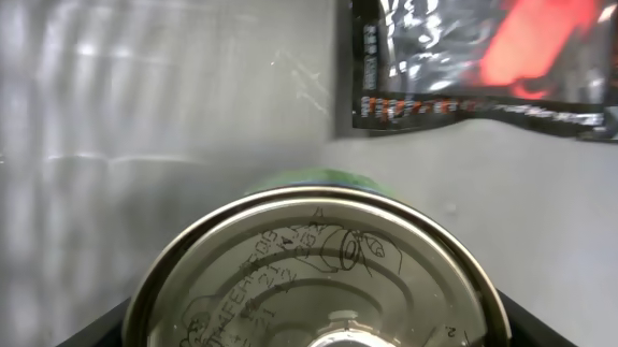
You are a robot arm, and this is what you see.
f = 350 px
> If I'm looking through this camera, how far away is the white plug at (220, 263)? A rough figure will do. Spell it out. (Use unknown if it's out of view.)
unknown
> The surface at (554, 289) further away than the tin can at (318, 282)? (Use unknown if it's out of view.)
yes
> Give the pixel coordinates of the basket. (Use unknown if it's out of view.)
unknown
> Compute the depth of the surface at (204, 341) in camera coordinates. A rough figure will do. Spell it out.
seven centimetres
